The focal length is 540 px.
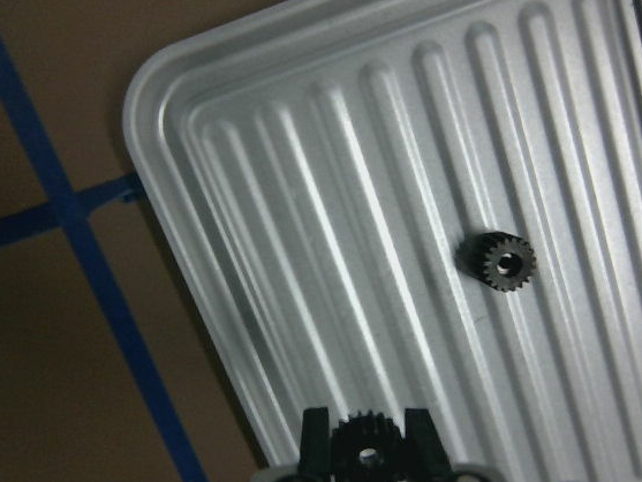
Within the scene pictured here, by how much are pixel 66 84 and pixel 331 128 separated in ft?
0.312

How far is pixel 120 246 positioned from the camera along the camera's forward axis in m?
0.203

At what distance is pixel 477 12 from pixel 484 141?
4.5 cm

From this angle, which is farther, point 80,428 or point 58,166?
point 80,428

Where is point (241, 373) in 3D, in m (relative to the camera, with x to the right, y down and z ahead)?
(-0.031, 0.052, 0.211)

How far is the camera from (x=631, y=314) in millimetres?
217

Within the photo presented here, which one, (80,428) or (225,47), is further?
(80,428)

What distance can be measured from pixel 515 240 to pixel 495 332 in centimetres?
4.1

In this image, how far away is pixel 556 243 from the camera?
209mm

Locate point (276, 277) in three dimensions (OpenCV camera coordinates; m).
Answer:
(-0.017, 0.014, 0.207)

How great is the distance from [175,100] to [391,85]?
7.7 centimetres

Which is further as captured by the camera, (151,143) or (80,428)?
(80,428)

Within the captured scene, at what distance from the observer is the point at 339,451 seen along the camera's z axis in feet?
0.438

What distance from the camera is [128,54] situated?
191mm

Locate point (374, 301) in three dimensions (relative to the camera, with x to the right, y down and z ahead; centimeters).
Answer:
(2.1, 2.4, 21.0)

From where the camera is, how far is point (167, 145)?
19.4 cm

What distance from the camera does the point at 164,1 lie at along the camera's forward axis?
188mm

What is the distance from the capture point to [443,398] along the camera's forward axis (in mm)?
220

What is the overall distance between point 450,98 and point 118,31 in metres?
0.120

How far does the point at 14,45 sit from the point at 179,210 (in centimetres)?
8.0

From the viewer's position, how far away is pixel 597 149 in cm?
20.3
